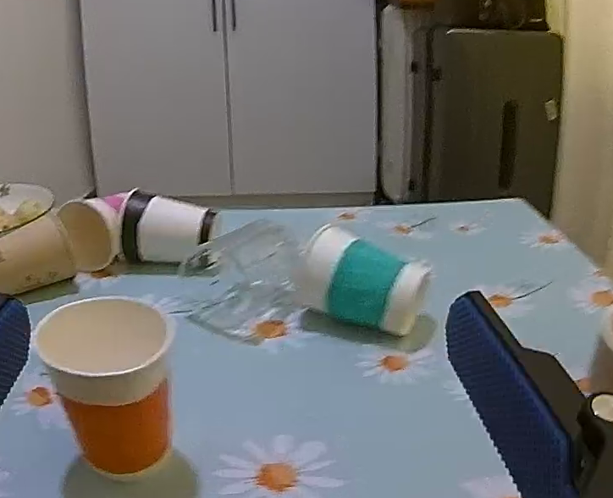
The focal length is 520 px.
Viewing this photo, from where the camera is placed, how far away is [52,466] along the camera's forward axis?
0.27 m

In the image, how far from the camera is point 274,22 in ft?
5.17

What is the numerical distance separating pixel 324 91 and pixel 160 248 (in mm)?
1311

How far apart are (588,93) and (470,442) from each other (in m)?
1.16

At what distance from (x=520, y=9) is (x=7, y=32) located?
135.2cm

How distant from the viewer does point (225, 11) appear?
1.55 metres

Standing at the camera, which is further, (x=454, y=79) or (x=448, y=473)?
(x=454, y=79)

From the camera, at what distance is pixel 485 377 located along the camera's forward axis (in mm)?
99

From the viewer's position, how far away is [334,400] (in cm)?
34.2

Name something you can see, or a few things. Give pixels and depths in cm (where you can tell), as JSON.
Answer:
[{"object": "daisy-print cloth", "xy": [326, 450], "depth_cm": 29.9}, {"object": "teal-banded cup", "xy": [364, 279], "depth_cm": 39.2}, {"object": "brown paper cup", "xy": [27, 253], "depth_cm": 42.7}, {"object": "clear glass", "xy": [241, 277]}]

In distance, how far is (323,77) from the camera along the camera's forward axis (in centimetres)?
166.1

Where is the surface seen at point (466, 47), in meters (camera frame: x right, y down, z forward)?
(0.402, -0.470, 1.152)

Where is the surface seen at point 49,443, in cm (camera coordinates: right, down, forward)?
(-15.4, 12.9, 28.3)

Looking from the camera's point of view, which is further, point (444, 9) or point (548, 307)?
point (444, 9)

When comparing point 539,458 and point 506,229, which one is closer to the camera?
point 539,458

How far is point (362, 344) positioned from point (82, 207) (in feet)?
0.96

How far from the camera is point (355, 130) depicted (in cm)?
174.4

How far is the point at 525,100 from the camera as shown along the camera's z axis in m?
1.21
